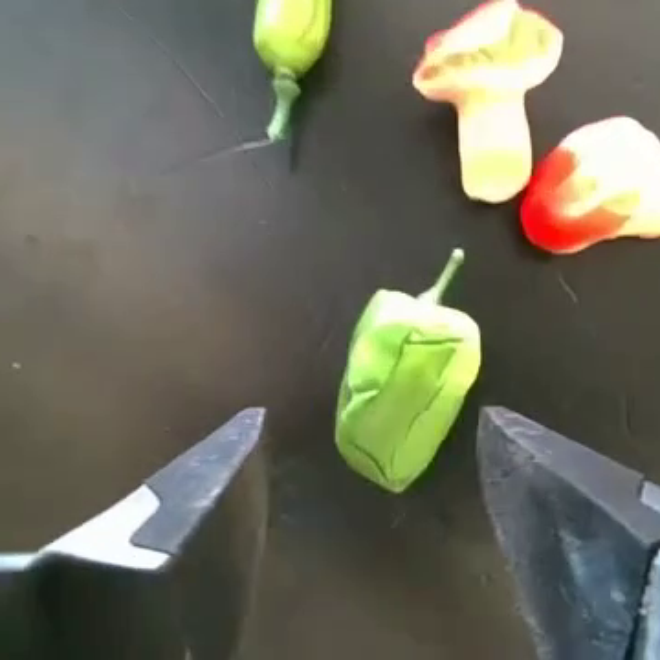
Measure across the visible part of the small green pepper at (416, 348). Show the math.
Actual size ≈ 5.4 cm
Endpoints: (356, 471), (463, 256)
Apparent size = sqrt((463 - 356)^2 + (471 - 256)^2) = 240 px
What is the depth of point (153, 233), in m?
0.14
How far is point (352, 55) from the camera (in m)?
0.14
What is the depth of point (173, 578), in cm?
5.7
